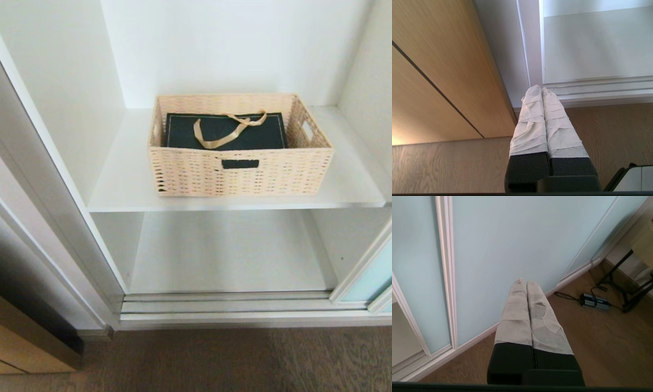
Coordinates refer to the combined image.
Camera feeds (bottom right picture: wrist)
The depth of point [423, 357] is 81.8 cm.
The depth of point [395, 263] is 33.1 cm.
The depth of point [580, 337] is 128.8 cm.
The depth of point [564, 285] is 154.3 cm.
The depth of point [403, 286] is 38.4 cm.
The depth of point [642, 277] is 180.9 cm.
